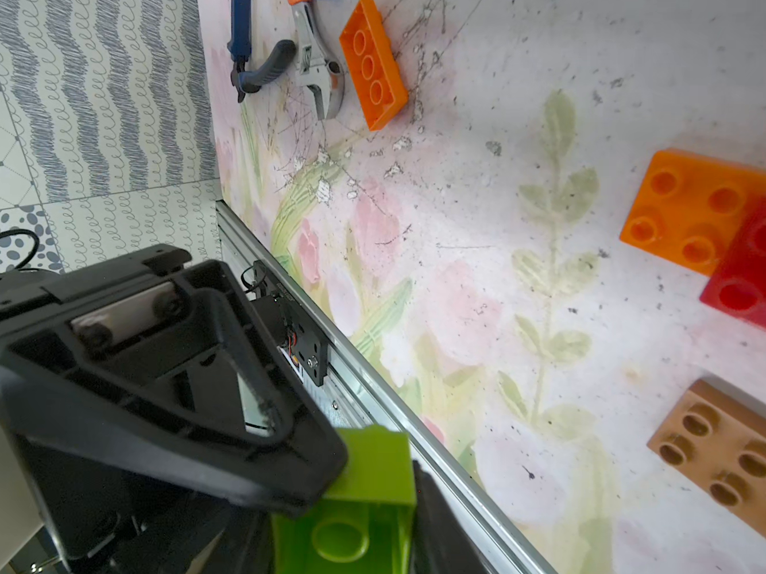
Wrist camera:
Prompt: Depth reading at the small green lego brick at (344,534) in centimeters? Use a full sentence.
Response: Measured from the camera, the small green lego brick at (344,534) is 8.8 cm away.

